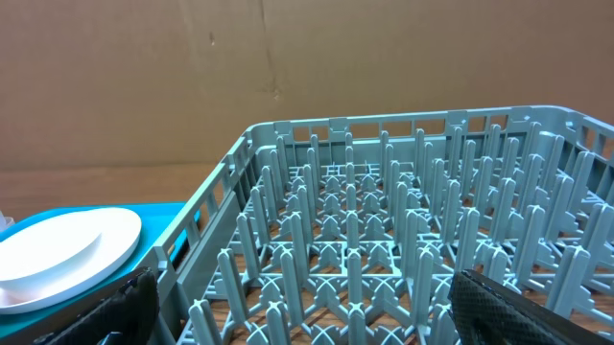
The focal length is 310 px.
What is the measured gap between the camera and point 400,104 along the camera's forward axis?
560mm

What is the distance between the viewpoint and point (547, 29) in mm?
481

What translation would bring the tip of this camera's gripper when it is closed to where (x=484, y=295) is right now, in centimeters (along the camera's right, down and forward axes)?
(4.6, -0.3, -1.7)

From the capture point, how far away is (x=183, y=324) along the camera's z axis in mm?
279

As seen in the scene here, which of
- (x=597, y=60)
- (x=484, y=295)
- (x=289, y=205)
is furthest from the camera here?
(x=597, y=60)

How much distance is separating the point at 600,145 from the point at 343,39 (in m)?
0.381

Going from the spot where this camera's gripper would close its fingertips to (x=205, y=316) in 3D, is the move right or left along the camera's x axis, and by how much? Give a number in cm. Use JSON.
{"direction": "left", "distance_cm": 7.1}

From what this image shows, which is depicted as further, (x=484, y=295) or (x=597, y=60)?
(x=597, y=60)

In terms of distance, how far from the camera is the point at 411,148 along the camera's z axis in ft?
1.646

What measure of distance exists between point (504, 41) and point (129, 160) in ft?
2.497

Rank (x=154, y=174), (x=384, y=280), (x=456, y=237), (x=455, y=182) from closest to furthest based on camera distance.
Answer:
(x=384, y=280)
(x=455, y=182)
(x=456, y=237)
(x=154, y=174)

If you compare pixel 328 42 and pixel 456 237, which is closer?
pixel 456 237

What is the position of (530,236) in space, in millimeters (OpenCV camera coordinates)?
(202, 58, 276)

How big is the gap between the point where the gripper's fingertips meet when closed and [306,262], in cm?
23.0

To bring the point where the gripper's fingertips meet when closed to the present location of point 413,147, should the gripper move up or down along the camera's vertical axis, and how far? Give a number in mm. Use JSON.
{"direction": "up", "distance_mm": 73}

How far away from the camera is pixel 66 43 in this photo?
59.3 cm

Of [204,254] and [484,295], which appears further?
[204,254]

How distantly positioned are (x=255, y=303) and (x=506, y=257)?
0.228 metres

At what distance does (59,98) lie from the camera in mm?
647

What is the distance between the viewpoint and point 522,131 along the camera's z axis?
1.573ft

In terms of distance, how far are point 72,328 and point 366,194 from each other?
0.401 metres

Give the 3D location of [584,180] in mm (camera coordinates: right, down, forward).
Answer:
(315, 11, 346)

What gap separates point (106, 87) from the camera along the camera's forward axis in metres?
0.622

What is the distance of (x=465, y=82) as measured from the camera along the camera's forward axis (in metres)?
0.530

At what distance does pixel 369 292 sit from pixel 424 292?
0.053m

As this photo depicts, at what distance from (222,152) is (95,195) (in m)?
0.246

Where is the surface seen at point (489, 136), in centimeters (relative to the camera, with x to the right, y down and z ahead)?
(29.2, -5.4, 48.6)
